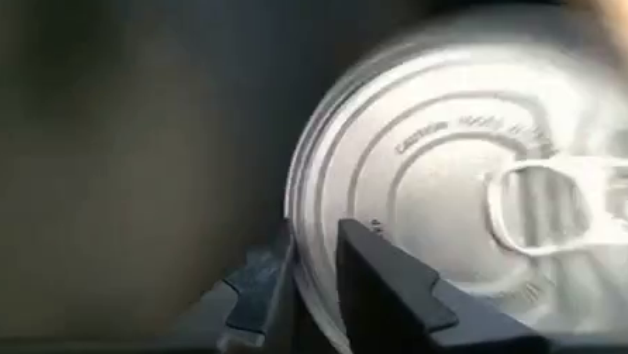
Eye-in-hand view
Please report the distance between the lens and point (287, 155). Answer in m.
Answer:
It's 0.135 m away.
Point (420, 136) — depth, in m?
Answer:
About 0.119 m.
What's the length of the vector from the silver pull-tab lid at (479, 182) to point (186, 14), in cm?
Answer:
The distance is about 9.7 cm.
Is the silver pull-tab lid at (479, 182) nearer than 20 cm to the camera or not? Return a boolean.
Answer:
true
